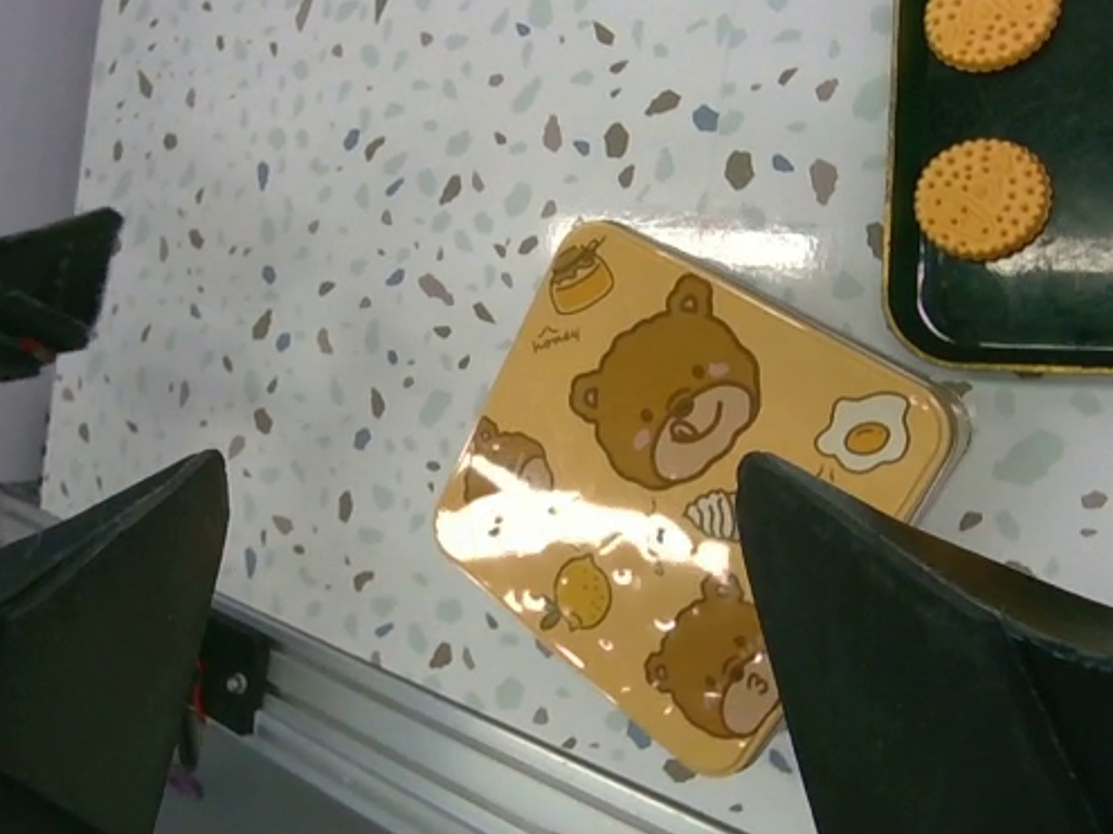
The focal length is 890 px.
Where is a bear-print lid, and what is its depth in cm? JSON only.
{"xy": [587, 506], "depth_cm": 39.1}
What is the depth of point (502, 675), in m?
0.488
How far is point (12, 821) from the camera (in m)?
0.082
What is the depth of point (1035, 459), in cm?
34.6
